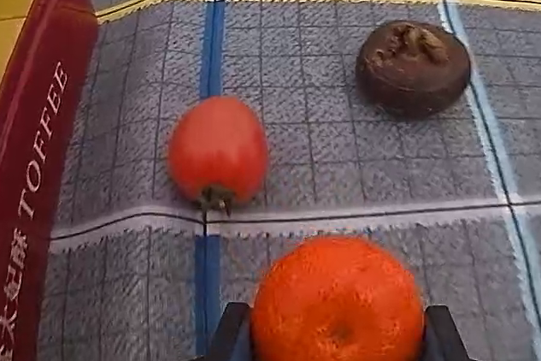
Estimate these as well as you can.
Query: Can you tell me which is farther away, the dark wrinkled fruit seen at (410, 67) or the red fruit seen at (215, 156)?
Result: The dark wrinkled fruit.
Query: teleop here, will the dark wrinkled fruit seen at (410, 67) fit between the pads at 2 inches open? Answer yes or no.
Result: Yes.
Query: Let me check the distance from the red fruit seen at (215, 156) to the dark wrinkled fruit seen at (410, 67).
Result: 74 millimeters.
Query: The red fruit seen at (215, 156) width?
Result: 31 millimeters.
